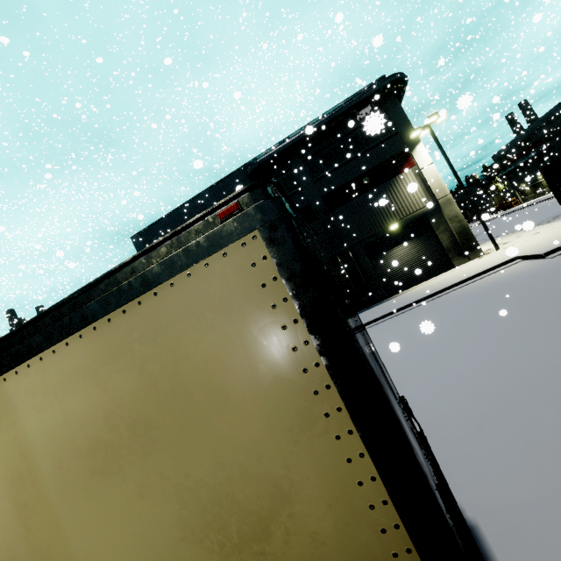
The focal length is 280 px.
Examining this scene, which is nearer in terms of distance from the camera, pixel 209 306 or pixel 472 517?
pixel 209 306

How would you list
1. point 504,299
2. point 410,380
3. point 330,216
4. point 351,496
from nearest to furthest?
1. point 351,496
2. point 410,380
3. point 504,299
4. point 330,216

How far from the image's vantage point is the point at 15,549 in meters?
1.92

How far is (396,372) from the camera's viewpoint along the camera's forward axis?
8.60 metres

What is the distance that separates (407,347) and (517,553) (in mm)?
7568

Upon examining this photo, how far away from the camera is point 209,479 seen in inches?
61.5

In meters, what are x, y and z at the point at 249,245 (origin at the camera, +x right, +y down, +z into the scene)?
(-0.16, -0.18, 1.46)

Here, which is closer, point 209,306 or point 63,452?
point 209,306

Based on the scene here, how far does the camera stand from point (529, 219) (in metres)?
28.2

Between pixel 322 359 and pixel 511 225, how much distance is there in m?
39.0

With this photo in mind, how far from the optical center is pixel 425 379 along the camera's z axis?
733cm

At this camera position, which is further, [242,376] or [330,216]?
[330,216]

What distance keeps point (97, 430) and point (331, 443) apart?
1425mm

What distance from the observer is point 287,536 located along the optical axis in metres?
1.47

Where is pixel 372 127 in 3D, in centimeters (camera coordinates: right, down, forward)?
(66, -108, 199)

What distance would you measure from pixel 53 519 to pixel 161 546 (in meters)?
0.80

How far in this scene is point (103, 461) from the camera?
172cm

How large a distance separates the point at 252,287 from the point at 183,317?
17.3 inches

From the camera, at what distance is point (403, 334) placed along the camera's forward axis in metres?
11.9

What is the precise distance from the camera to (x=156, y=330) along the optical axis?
1.61m

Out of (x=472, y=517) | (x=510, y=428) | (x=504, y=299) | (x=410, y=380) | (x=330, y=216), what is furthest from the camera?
(x=330, y=216)

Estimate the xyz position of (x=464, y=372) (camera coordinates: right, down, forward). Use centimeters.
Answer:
(442, 222, 675)

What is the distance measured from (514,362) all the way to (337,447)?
6.89 metres
